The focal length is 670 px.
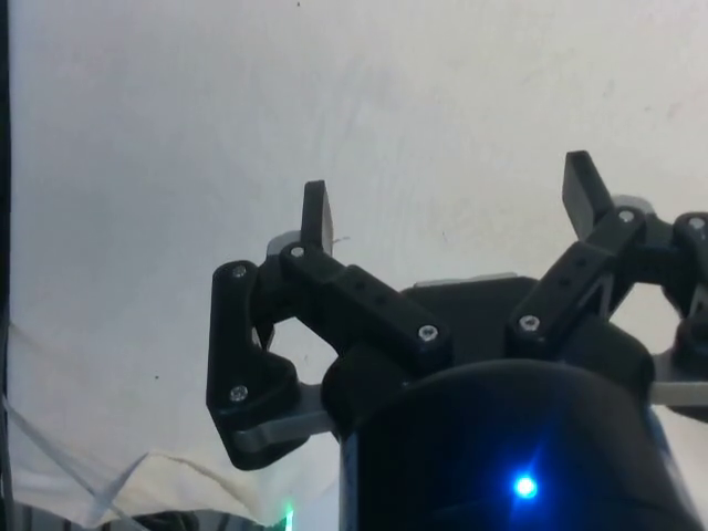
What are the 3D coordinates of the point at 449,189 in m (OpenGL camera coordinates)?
(0.067, 0.062, -0.479)

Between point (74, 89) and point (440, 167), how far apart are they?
243mm

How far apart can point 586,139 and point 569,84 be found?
44 mm

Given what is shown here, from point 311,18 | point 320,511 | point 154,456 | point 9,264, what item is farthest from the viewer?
point 320,511

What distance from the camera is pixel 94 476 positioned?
0.675 m

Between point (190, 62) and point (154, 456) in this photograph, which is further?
point (154, 456)

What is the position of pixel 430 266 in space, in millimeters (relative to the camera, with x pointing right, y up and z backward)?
(58, 9, -521)

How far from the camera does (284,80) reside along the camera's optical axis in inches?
16.78

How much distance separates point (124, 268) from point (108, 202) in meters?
0.059

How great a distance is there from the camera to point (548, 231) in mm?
503

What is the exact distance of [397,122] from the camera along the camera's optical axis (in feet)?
1.461

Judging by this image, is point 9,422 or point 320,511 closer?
point 9,422

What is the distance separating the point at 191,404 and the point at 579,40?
0.436m

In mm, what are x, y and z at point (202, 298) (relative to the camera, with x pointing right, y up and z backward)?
(-122, -17, -537)

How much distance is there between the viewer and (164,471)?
2.190ft

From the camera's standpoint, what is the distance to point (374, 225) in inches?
19.54

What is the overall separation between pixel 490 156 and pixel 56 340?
38.0 centimetres

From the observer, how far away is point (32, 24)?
1.319 feet

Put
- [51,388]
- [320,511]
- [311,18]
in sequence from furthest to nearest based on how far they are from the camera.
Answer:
[320,511] → [51,388] → [311,18]

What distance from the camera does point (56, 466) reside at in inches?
26.23

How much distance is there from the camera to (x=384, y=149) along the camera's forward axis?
458 mm

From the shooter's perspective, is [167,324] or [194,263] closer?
[194,263]

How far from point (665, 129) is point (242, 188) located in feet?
0.951
